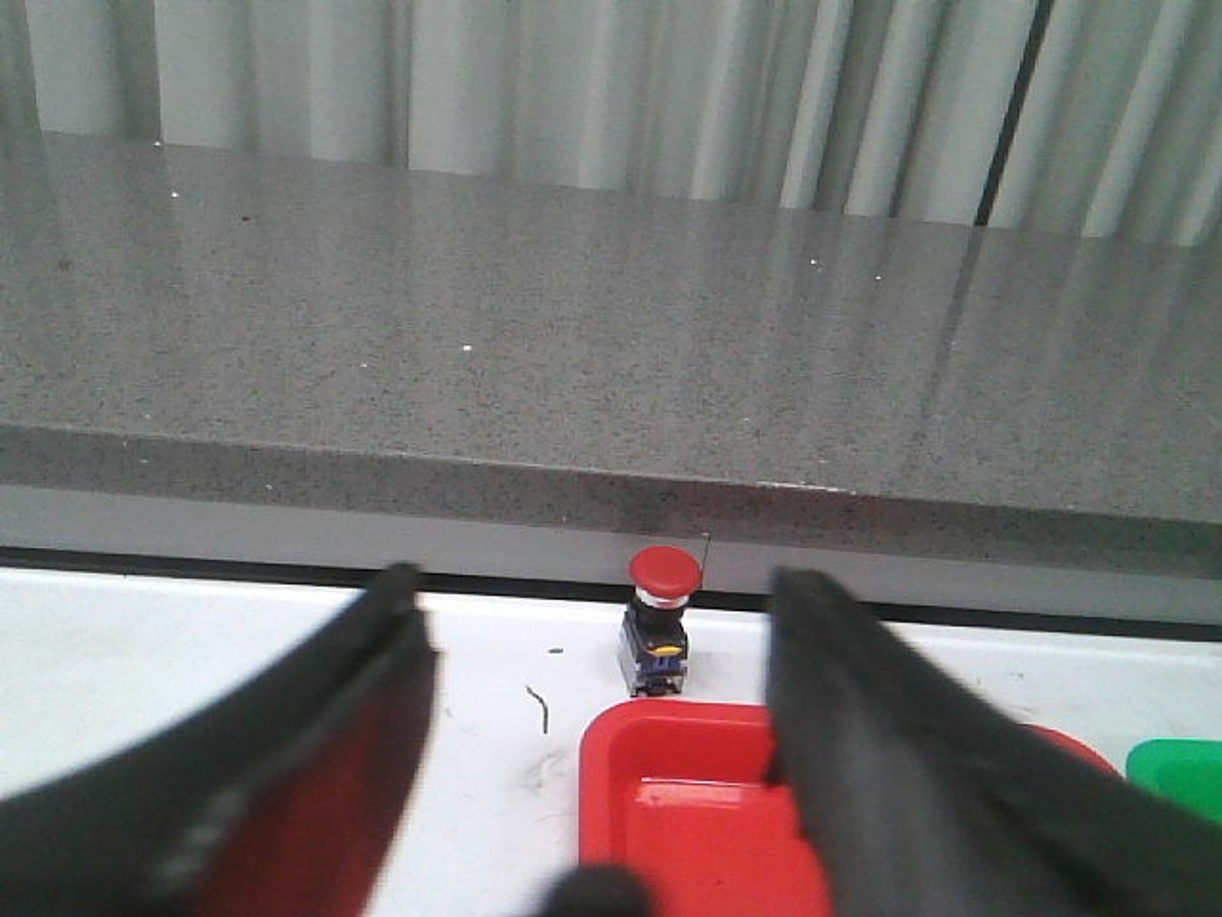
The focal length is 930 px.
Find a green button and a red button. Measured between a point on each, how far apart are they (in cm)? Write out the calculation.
Green button: pixel (1177, 768), depth: about 47.0 cm
Red button: pixel (663, 572), depth: about 49.2 cm
Difference in the image plane: about 27.1 cm
Depth difference = 49.2 - 47.0 = 2.2 cm
Distance = sqrt(difference in the image plane^2 + depth difference^2) = sqrt(27.1^2 + 2.2^2) = 27.2 cm
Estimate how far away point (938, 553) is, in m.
0.567
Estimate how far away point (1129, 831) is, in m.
0.065
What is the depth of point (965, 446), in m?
0.614
